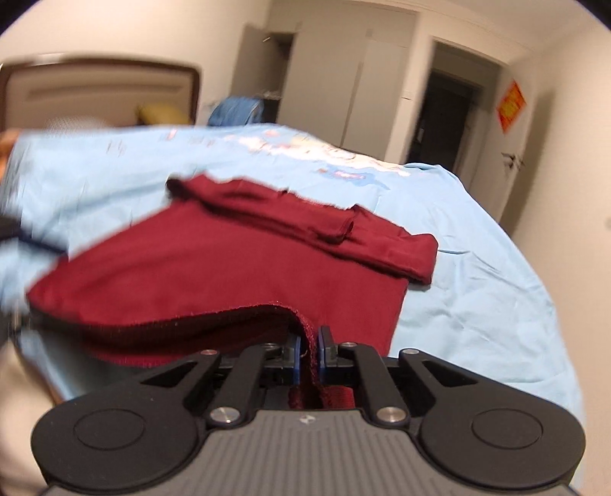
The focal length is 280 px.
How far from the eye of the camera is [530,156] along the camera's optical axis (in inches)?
76.30

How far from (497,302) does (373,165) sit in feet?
3.588

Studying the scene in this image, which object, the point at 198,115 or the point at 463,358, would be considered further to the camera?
the point at 198,115

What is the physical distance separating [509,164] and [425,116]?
240.8cm

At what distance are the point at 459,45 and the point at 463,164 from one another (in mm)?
1993

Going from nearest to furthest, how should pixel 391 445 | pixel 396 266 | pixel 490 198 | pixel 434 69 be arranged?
pixel 391 445, pixel 396 266, pixel 490 198, pixel 434 69

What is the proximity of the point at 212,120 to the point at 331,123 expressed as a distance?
1.291 metres

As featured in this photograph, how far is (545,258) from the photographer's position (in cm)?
155.2

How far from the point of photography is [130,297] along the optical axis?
0.727ft

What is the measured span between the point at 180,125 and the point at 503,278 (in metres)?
2.104

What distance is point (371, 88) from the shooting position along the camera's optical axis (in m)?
2.534

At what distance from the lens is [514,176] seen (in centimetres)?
174.6

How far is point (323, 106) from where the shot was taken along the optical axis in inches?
108.82

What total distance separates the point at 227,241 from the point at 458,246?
467mm

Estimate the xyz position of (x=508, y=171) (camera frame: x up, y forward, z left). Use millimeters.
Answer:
(767, 1804, -1623)

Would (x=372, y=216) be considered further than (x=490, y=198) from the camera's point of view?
No

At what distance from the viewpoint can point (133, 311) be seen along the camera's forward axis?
0.205 meters

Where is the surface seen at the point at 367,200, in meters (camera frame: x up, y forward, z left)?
(0.167, 0.704, -0.149)

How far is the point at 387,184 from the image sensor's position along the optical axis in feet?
3.072

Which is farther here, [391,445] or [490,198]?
[490,198]

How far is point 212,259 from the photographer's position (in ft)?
1.068

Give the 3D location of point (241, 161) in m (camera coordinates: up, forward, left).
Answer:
(0.346, 0.879, 0.223)

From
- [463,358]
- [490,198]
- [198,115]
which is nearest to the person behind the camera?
[463,358]
